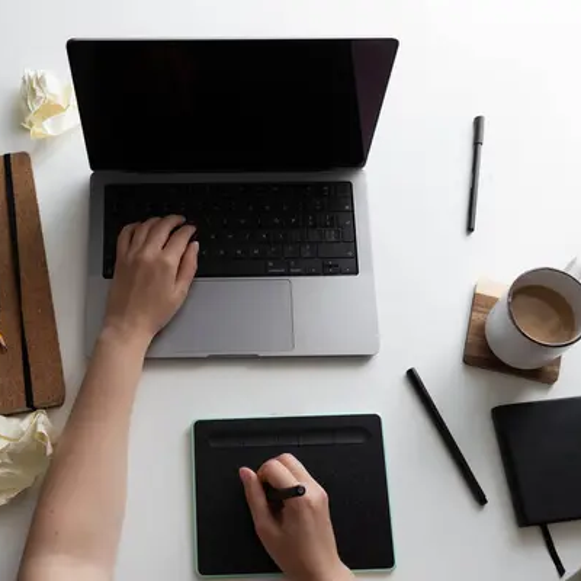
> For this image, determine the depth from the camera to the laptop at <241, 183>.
124.8cm
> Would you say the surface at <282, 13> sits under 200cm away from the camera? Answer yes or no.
yes
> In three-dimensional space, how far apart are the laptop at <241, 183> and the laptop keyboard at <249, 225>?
4.8cm
